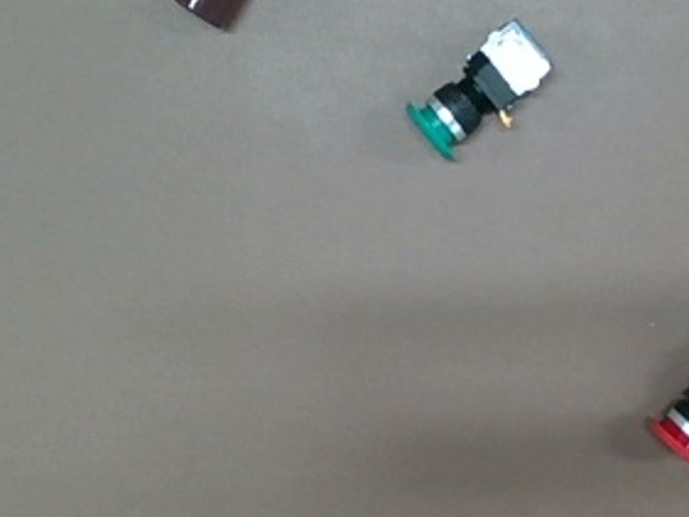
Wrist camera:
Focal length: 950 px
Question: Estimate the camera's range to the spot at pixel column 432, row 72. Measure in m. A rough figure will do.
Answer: 0.54 m

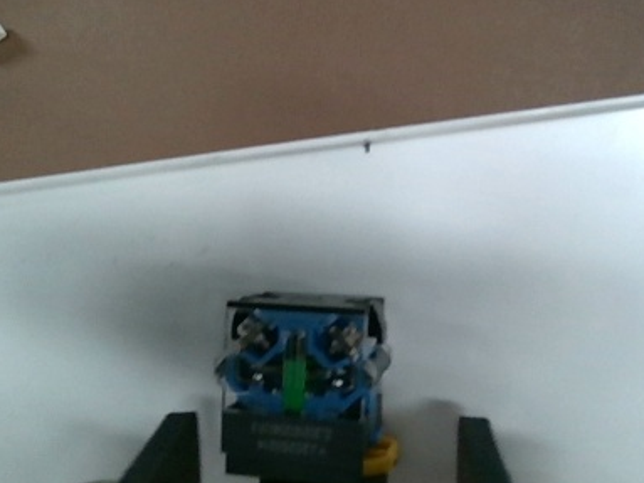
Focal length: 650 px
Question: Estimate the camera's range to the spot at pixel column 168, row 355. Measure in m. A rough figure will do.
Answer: 0.19 m

